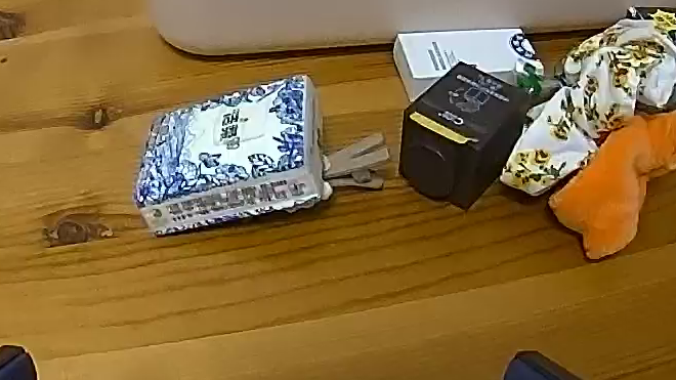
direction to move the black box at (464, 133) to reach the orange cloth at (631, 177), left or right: right
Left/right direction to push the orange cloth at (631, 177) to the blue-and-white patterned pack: left.
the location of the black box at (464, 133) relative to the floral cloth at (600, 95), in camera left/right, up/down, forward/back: 5 centimetres to the left, 1 centimetre down and 1 centimetre forward
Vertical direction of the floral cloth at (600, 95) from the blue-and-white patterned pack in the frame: up
